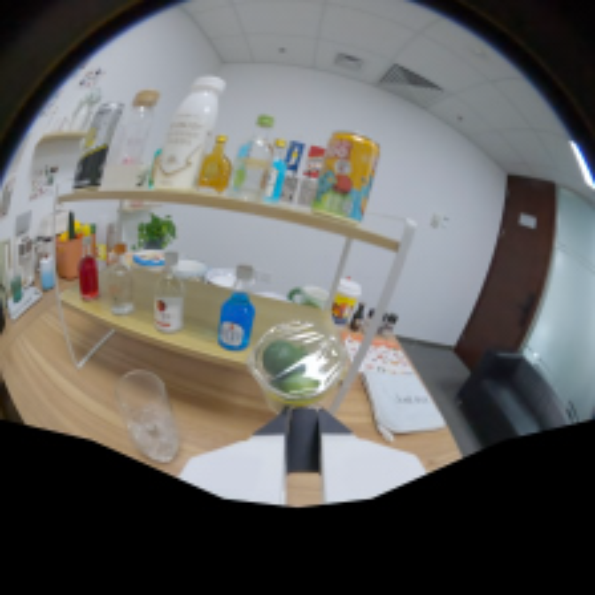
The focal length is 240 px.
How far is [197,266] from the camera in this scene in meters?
0.688

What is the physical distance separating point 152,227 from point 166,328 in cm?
135.3

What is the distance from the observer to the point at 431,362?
2160 mm

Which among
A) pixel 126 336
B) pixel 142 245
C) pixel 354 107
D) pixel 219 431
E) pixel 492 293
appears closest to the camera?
pixel 219 431

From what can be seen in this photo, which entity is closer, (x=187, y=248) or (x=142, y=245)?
(x=142, y=245)

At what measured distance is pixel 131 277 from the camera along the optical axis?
25.1 centimetres

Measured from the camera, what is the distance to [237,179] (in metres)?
0.195

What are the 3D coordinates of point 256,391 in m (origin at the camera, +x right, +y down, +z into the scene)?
(-0.079, 0.176, 0.413)

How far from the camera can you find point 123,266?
9.28 inches

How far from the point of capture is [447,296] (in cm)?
224.9

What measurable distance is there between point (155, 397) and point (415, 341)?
9.056ft

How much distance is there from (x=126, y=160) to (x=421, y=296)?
2572mm

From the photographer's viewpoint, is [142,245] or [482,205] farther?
[482,205]

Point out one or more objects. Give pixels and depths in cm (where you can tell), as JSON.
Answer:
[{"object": "dark chair", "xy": [511, 399]}, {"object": "clear round container", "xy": [301, 359]}, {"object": "red bottle", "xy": [88, 272]}, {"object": "yellow can", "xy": [349, 173], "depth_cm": 18.6}, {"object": "small blue-labelled bottle", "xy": [237, 322], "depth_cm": 24.8}, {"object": "tall white bottle", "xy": [192, 126], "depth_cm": 16.5}]

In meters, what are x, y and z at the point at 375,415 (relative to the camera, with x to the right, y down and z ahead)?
(0.155, 0.231, 0.400)

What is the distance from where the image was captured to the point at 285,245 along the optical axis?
6.648 ft

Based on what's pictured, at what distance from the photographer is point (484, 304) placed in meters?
2.140

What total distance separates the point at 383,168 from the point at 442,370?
211.4 centimetres
